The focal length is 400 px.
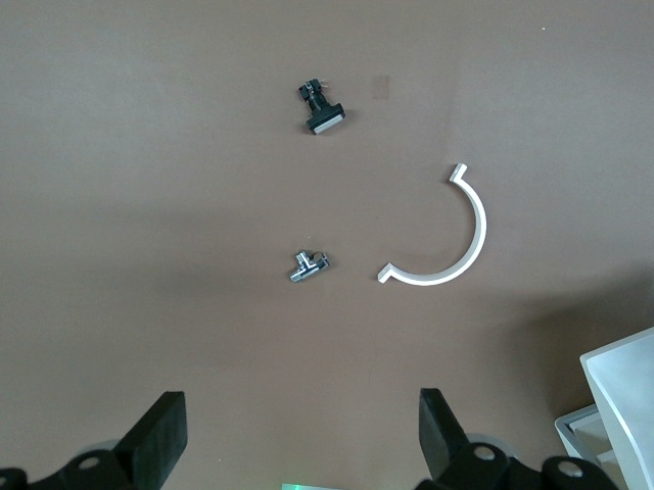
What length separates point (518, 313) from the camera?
1.904ft

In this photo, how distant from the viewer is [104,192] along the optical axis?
565 millimetres

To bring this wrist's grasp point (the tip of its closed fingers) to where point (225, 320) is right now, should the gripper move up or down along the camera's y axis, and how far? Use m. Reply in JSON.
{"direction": "down", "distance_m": 0.045}

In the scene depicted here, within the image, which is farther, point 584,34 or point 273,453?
point 273,453

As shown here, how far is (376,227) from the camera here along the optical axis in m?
0.56

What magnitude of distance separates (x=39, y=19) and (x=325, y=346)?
59.1 centimetres

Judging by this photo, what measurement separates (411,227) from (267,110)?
25.3 centimetres

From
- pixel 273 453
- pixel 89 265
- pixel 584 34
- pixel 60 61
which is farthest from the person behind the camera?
pixel 273 453

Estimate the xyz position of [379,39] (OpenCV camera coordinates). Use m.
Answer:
(0.063, -0.270, 0.505)

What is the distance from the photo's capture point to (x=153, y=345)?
0.61 meters

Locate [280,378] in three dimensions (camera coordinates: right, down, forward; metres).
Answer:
(-0.078, 0.202, 0.619)

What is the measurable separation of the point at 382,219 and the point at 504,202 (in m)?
0.17

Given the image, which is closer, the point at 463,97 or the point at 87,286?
the point at 463,97

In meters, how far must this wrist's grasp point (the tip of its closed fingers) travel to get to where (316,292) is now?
0.42

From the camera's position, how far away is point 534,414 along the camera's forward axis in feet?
2.02

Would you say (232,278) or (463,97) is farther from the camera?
(232,278)

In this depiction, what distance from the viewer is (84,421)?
649 mm

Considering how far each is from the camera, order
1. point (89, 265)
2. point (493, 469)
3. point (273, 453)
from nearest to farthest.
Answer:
1. point (493, 469)
2. point (89, 265)
3. point (273, 453)

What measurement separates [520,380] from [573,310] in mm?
132

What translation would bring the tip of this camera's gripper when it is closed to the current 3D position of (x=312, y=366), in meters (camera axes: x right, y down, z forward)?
(-0.018, 0.120, 0.449)

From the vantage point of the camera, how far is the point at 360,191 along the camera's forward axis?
1.803 ft

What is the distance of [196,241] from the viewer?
575mm

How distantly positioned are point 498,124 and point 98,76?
21.23 inches

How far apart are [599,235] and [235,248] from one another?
0.52 meters

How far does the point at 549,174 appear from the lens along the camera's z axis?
534 mm

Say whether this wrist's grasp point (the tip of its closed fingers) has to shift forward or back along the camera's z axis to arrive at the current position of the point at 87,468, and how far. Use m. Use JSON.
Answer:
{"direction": "back", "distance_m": 0.063}

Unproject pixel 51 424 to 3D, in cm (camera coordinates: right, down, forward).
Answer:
(-46.3, 29.1, 65.3)
